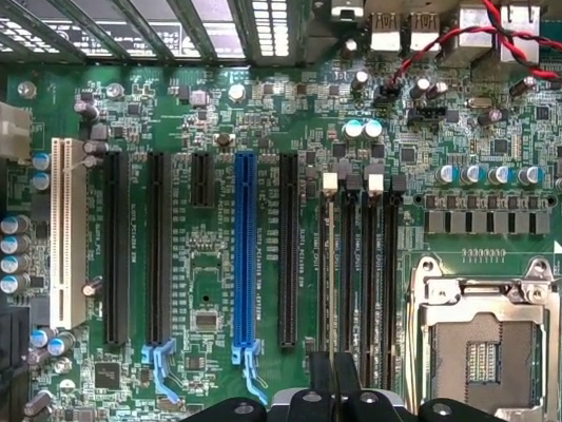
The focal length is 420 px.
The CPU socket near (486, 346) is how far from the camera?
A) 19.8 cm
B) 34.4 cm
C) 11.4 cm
A
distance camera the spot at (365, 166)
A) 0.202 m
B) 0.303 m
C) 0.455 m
A
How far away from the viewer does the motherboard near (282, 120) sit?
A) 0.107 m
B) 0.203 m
B
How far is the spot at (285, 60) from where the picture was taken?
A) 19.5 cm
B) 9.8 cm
A
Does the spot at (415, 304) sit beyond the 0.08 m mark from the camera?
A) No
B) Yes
B
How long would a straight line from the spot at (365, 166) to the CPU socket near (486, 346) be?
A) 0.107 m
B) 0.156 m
A
